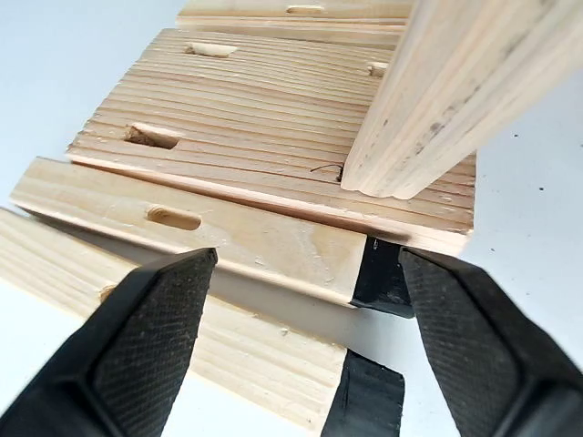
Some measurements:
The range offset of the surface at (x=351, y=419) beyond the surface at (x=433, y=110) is 0.034 metres.
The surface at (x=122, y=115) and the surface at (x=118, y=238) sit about 0.078 metres from each other.
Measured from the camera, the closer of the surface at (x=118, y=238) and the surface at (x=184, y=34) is the surface at (x=118, y=238).
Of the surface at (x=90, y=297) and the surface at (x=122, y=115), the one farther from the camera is the surface at (x=122, y=115).
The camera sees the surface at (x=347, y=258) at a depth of 0.128 metres.
